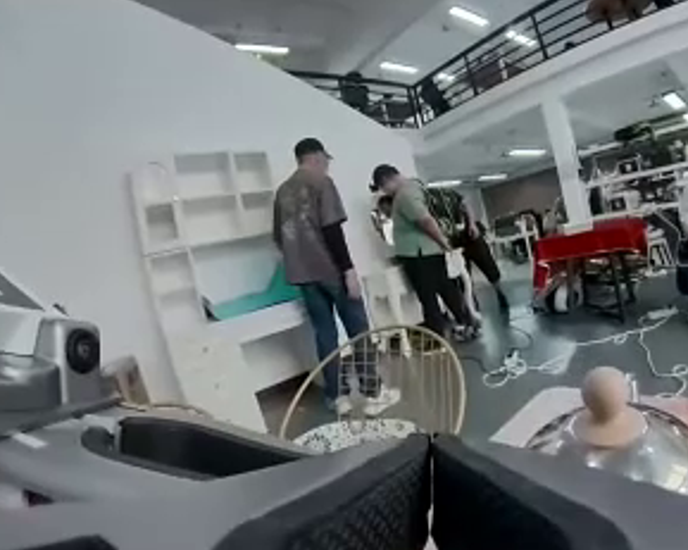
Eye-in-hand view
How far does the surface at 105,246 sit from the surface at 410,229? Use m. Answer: approx. 2.27 metres
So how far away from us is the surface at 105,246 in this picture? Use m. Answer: approx. 2.28 metres
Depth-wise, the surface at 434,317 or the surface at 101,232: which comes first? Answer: the surface at 101,232
